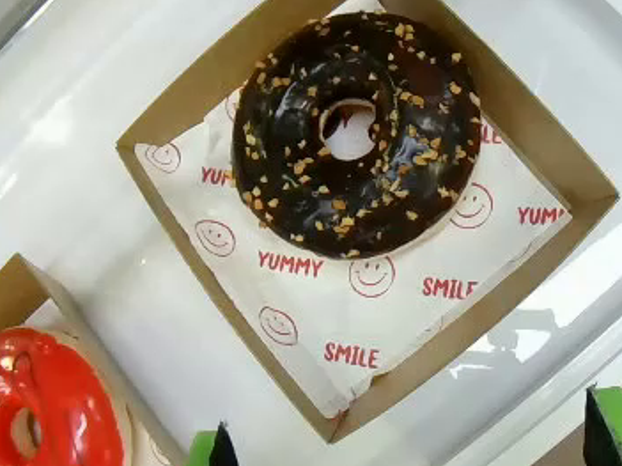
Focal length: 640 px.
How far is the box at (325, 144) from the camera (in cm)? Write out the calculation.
Physical size: about 14.9 cm
Edge pixels: (229, 30), (484, 331)
Apparent size = sqrt((484 - 229)^2 + (331 - 30)^2) = 394 px
Depth = focal length * physical size / apparent size = 640 * 14.9 / 394 = 24.2 cm
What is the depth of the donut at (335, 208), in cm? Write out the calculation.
Physical size: about 8.8 cm
Edge pixels: (234, 135), (479, 135)
Apparent size = 479 - 234 = 245 px
Depth = focal length * physical size / apparent size = 640 * 8.8 / 245 = 23.0 cm
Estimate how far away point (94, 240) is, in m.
0.266
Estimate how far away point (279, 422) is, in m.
0.241
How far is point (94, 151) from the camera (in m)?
0.273
